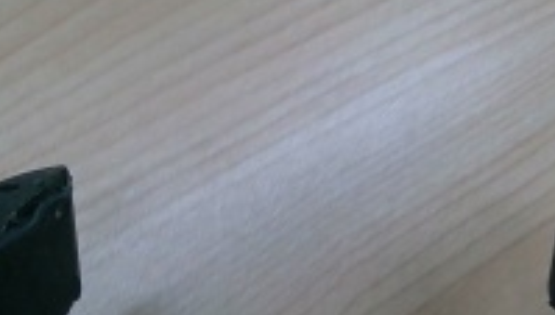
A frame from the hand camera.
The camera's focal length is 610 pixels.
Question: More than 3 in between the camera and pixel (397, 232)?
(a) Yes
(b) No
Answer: a

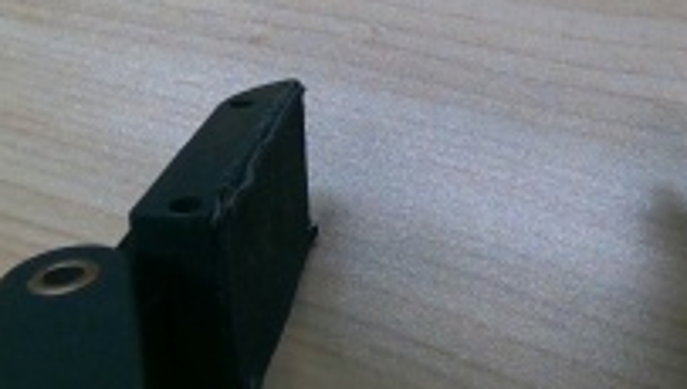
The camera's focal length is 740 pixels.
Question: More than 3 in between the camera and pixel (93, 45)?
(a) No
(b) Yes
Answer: b

